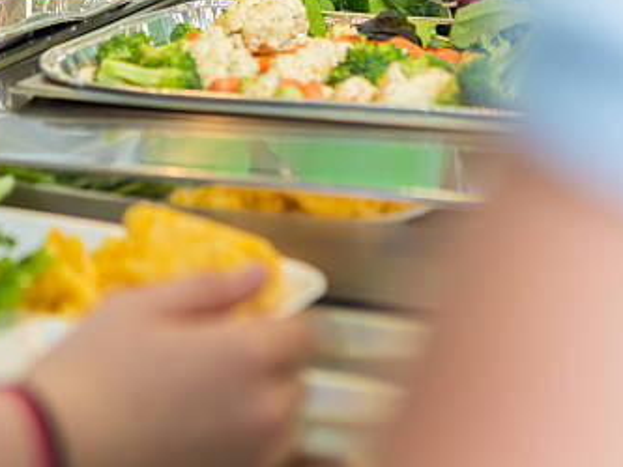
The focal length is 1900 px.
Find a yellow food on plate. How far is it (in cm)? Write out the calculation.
Pixel: (150, 260)
Endpoints: (36, 279), (272, 245)
Size in the image = √((272 − 36)² + (279 − 245)²) = 238 px
Physical size ≈ 9.7 cm
Distance = focal length × physical size / size in the image = 1900 × 9.7 / 238 = 77.4 cm
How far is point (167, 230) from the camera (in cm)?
77.8
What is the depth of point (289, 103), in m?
0.901
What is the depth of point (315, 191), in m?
0.809
